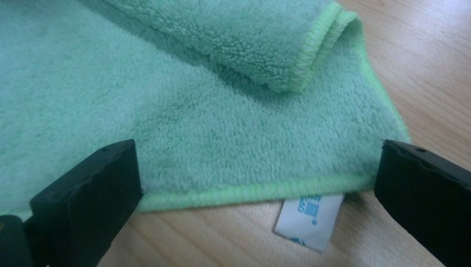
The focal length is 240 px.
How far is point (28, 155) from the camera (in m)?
0.092
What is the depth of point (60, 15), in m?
0.130
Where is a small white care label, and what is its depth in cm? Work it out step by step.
Position in the image: (308, 215)
Edge pixels: (282, 206), (334, 223)
Span in the image = sqrt((334 - 282)^2 + (223 - 206)^2) = 55 px
Actual span ≈ 2.3 cm
Distance = focal length * actual span / span in the image = 240 * 2.3 / 55 = 10.0 cm
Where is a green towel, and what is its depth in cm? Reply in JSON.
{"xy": [173, 73], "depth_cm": 10.9}
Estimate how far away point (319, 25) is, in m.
0.090
